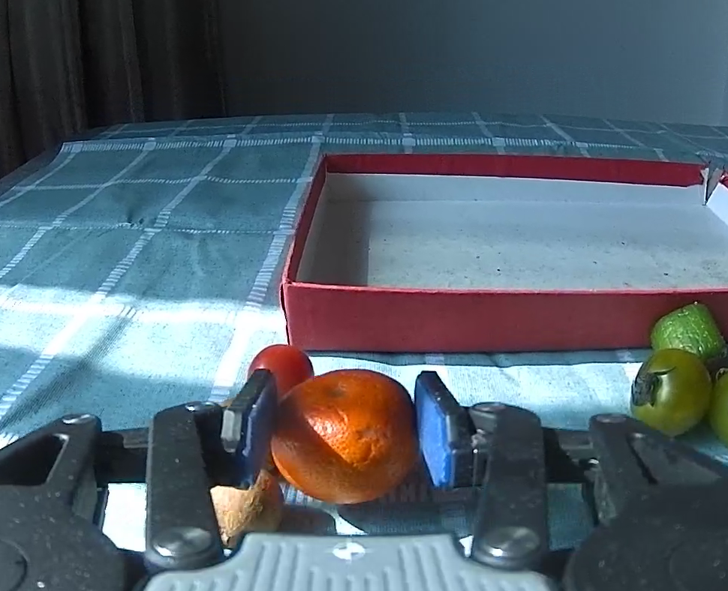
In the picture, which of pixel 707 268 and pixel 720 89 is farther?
pixel 720 89

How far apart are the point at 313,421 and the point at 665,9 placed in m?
1.212

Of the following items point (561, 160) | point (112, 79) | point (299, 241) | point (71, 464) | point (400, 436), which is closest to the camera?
point (71, 464)

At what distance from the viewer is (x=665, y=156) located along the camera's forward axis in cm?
50.8

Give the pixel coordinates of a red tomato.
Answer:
[281, 365]

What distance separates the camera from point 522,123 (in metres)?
0.630

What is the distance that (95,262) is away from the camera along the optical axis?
318mm

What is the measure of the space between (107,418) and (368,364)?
0.364ft

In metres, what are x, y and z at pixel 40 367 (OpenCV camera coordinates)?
(-0.147, 0.036, 0.225)

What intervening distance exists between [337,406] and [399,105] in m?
1.187

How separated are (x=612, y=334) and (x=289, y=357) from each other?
0.141m

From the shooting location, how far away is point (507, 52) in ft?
3.605

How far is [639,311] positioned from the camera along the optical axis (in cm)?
22.5

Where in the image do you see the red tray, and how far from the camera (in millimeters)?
(570, 310), 226 millimeters

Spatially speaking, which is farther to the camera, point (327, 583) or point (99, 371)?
point (99, 371)

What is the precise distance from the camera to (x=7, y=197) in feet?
1.419

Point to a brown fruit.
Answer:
(251, 508)

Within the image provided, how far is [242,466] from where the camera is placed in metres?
0.102

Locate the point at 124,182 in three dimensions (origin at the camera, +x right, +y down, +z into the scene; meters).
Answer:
(-0.209, -0.096, 0.450)

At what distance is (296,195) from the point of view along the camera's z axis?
0.416 m
